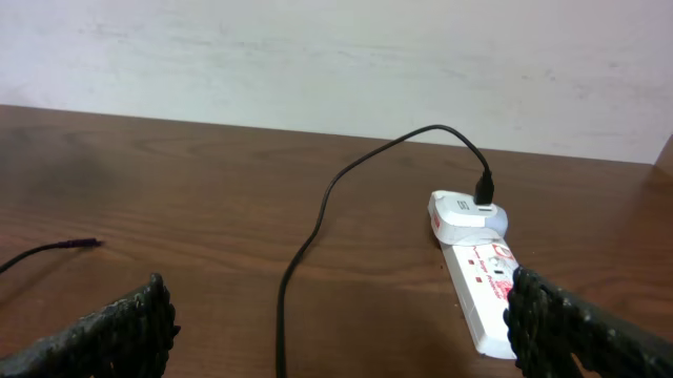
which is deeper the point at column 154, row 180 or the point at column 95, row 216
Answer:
The point at column 154, row 180, I'd say.
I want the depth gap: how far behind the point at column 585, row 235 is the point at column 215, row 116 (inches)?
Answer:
Close to 7.6 inches.
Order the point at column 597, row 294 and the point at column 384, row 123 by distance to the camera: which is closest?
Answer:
The point at column 597, row 294 is closer.
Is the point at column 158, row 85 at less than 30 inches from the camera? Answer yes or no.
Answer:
Yes.
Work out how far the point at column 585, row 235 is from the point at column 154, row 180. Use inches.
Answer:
The distance is about 21.9 inches.
